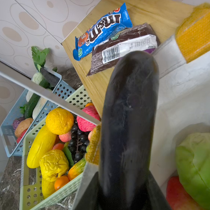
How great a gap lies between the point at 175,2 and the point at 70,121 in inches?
13.31

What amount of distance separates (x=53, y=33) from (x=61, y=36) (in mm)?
25

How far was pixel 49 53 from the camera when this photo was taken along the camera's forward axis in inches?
23.37

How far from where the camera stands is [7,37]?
1.809ft

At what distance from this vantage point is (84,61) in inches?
10.25

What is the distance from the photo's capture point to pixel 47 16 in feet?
1.47

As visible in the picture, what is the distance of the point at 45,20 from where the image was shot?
1.512ft

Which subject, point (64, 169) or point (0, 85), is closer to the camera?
point (64, 169)

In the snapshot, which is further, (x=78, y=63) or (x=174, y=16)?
(x=78, y=63)

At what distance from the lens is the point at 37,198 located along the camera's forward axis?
353mm

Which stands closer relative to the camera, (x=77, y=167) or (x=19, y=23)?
(x=77, y=167)

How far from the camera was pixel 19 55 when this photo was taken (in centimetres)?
63.0

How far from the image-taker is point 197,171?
0.15 meters

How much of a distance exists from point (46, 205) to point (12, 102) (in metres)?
0.57

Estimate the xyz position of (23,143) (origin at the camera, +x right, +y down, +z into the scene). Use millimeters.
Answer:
(-262, 120, 451)

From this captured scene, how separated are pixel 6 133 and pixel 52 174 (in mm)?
339

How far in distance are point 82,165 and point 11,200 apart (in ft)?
1.24

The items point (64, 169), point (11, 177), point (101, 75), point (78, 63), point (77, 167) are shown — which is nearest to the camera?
point (101, 75)

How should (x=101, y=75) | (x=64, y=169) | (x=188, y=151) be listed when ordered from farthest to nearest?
1. (x=64, y=169)
2. (x=101, y=75)
3. (x=188, y=151)

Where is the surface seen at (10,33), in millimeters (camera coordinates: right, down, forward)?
(-350, -254, 532)

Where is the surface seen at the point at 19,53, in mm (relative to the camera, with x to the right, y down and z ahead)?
(-372, -216, 620)

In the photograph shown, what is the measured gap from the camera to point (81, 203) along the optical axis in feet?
0.21

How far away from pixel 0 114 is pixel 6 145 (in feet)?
0.87
